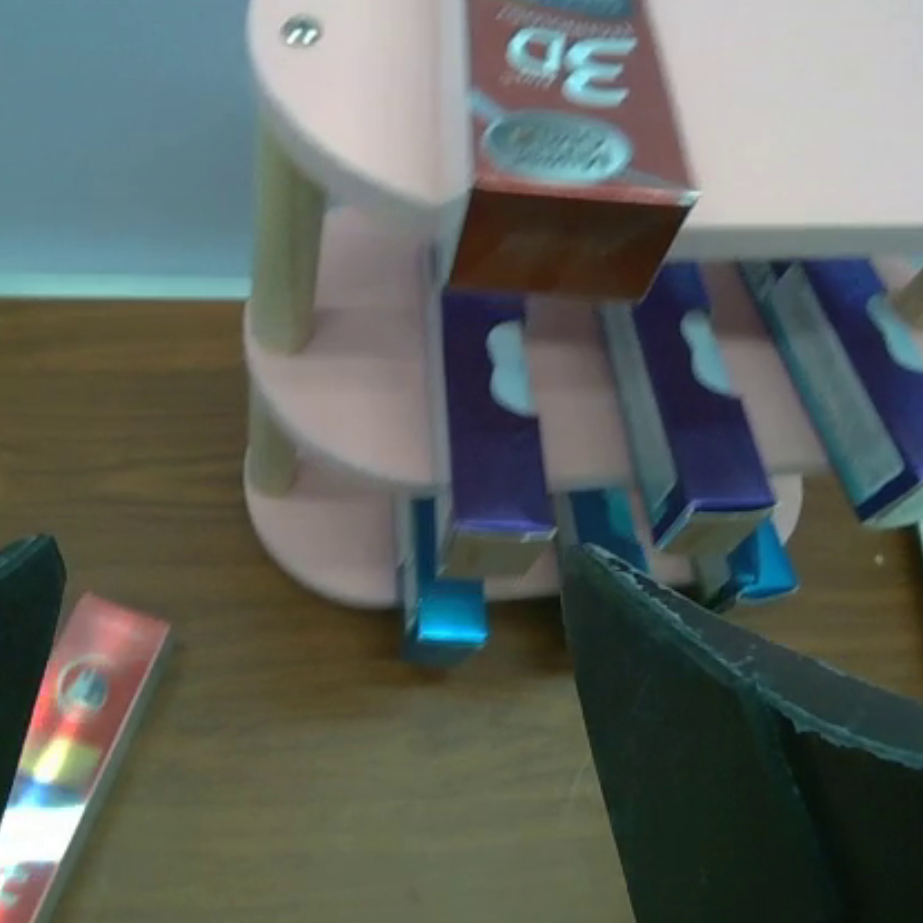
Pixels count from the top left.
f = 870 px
Question: which direction should the gripper slide sideways so it gets closer to the red carton at (581, 194)? Answer in JSON.
Answer: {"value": "right"}

Question: From the red carton at (581, 194) to the purple carton at (706, 488): what is the 3D move in camera-relative left/right, up/down and forward/back? Measure in m. Positive means right and up and forward. Answer in JSON.
Answer: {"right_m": 0.091, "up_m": -0.082, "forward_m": 0.151}

